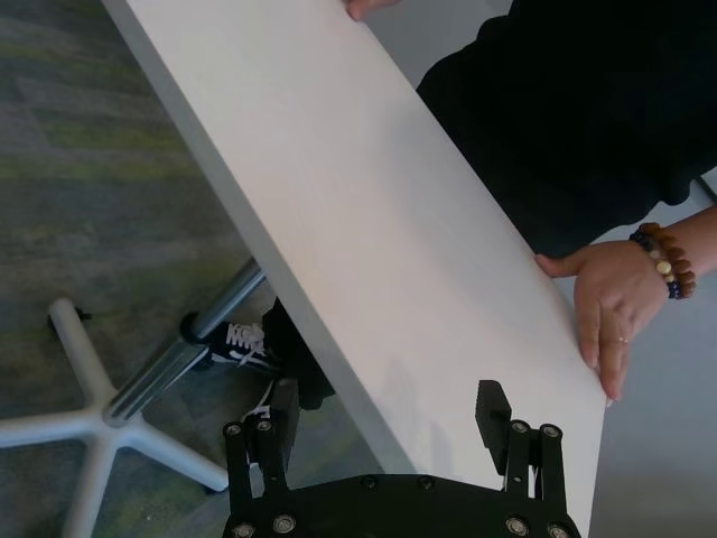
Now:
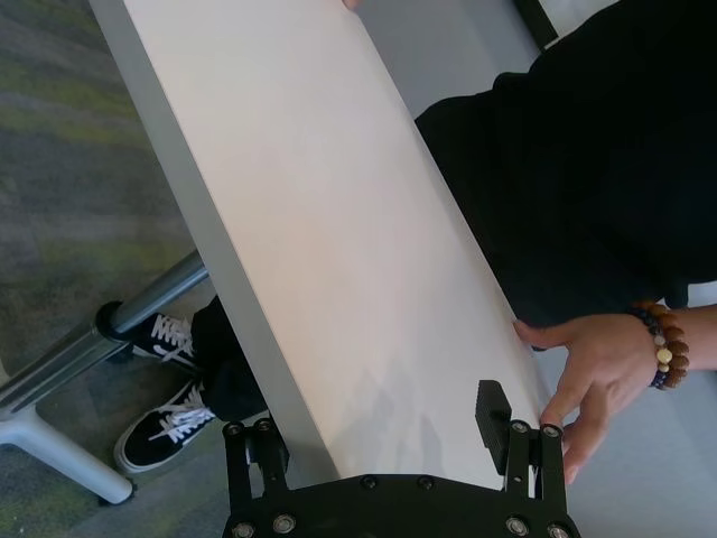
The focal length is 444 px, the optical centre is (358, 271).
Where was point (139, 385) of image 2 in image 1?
[222, 387]
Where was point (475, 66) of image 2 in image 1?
hidden
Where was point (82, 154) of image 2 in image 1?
[141, 190]
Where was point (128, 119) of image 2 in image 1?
[174, 151]
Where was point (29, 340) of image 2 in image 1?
[126, 359]
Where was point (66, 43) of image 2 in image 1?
[112, 94]
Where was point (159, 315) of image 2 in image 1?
[230, 324]
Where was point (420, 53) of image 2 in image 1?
[433, 32]
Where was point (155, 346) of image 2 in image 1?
[231, 352]
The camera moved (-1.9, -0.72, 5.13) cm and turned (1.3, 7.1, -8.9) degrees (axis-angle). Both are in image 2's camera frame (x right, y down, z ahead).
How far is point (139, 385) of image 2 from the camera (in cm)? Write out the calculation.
Match in image 1: (222, 387)
Lens distortion: small
Without the rotation = (222, 387) rotated by (-1.3, -7.1, 8.9) degrees = (140, 376)
Parallax in y = 376 - 385 = -9 px, too small to triangulate
Estimated depth ≈ 93.4 cm
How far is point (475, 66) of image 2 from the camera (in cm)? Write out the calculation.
Match in image 1: hidden, so can't triangulate
Estimated depth ≈ 133.0 cm
